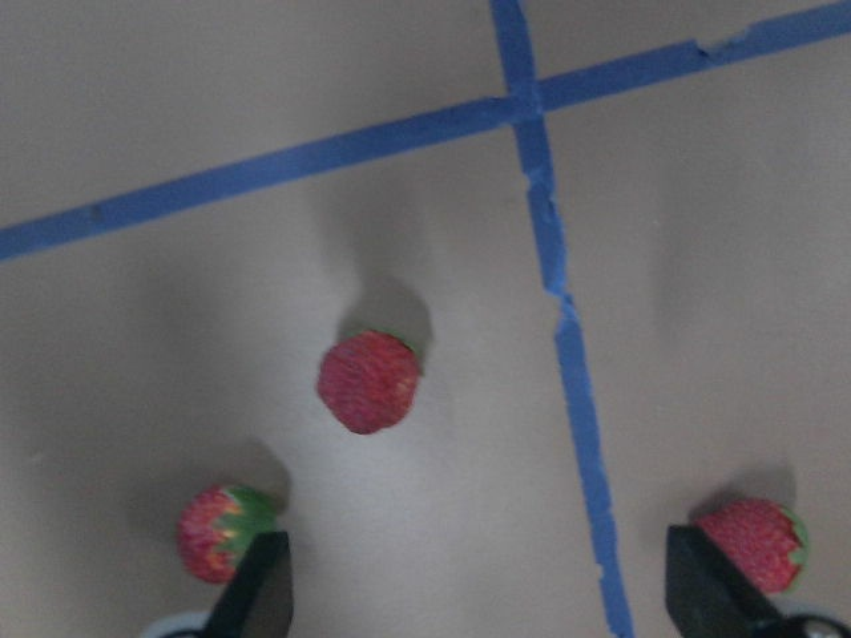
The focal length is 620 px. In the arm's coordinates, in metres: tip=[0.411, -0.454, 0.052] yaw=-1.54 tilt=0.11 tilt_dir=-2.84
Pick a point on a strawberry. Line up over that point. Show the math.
Strawberry: pixel (370, 371)
Going straight down, the gripper lands at: (458, 452)
Gap right in the image ≈ -0.027 m
Gap up in the image ≈ 0.040 m
Image right, in the arm's axes = (cos(yaw), sin(yaw)) = (cos(-1.54), sin(-1.54)) = (0.031, -1.000)
Image up, in the arm's axes = (-sin(yaw), cos(yaw)) = (1.000, 0.031)
Move = gap right × image right + gap up × image up = -0.027 × (0.031, -1.000) + 0.040 × (1.000, 0.031) = (0.039, 0.028) m
New position = tip + move = (0.411, -0.454) + (0.039, 0.028) = (0.450, -0.426) m
Distance to move = √(0.039² + 0.028²) = 0.048 m
Lined up before moving (within 0.02 m)? 0.048 ≥ 0.02, so no
